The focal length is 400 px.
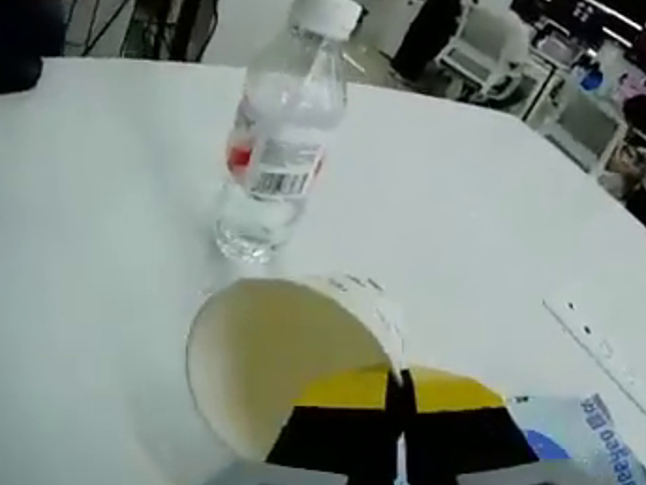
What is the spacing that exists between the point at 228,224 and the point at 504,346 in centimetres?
22.8

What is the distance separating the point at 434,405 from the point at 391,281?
225mm

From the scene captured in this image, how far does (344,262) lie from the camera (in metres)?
0.31

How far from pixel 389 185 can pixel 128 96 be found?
0.981ft

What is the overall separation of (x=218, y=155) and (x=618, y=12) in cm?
624.0

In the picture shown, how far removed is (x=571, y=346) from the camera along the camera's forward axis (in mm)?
312

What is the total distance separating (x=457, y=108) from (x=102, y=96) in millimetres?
674

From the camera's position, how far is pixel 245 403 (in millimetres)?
126

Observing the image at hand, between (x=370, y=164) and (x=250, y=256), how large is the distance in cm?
21.8

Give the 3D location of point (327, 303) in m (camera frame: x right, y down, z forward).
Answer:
(0.001, 0.018, 0.115)

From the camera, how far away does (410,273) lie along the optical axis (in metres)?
0.32

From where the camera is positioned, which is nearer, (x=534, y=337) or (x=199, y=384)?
(x=199, y=384)

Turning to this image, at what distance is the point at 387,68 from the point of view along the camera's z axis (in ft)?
12.17

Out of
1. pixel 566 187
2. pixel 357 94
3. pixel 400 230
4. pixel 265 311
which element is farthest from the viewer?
pixel 566 187

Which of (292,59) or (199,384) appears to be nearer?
(199,384)

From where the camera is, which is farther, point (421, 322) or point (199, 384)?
point (421, 322)

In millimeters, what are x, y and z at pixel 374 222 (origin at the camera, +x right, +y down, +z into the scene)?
(47, -18, 358)

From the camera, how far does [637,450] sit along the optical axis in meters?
0.23

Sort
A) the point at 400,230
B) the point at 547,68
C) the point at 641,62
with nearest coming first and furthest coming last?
1. the point at 400,230
2. the point at 641,62
3. the point at 547,68

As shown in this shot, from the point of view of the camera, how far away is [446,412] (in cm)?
8.1

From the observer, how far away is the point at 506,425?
72mm

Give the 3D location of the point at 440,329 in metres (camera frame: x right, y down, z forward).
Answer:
(0.085, 0.067, 0.284)

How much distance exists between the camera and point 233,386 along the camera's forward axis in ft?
0.42
